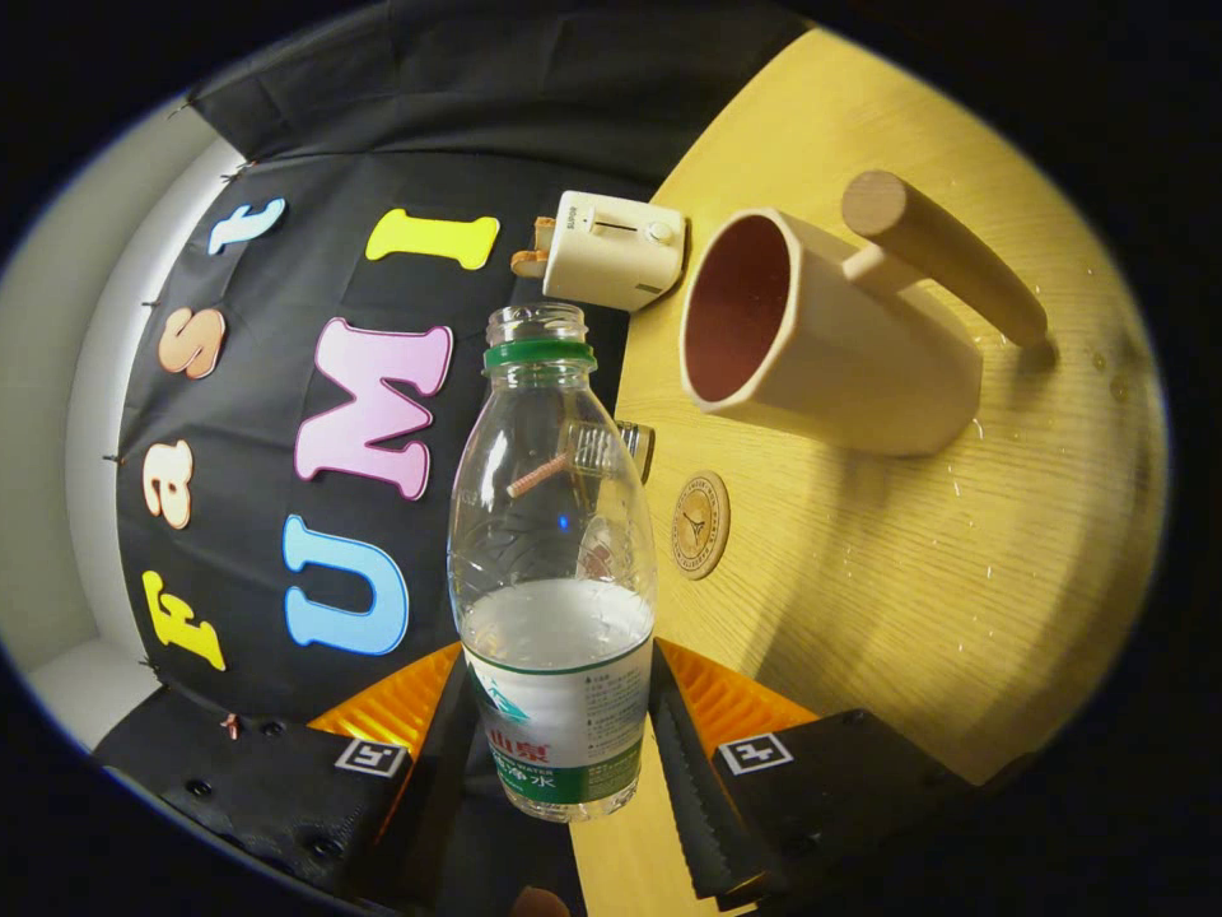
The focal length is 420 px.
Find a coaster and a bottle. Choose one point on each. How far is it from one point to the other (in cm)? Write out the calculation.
Coaster: pixel (699, 524), depth ~ 35.8 cm
Bottle: pixel (554, 561), depth ~ 10.2 cm
Gap in the image plane ~ 12.1 cm
Depth gap = 35.8 - 10.2 = 25.6 cm
Total distance = sqrt(gap in the image plane**2 + depth gap**2) = sqrt(12.1**2 + 25.6**2) = 28.3 cm
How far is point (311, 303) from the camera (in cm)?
69.1
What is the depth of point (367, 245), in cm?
70.0
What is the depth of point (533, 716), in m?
0.10
